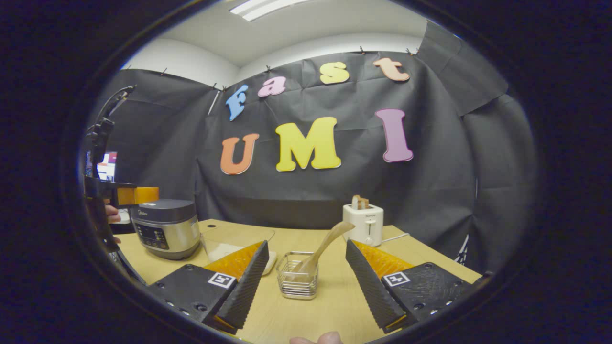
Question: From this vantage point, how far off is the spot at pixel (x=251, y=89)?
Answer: 104.6 cm

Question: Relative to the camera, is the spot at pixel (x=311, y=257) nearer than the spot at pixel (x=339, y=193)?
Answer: yes

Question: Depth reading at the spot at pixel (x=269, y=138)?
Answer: 89.8 cm

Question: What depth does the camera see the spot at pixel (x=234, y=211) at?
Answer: 93.9 cm

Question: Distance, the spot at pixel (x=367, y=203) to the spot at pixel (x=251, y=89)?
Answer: 131.1 cm

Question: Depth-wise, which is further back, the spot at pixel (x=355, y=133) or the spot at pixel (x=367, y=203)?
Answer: the spot at pixel (x=355, y=133)

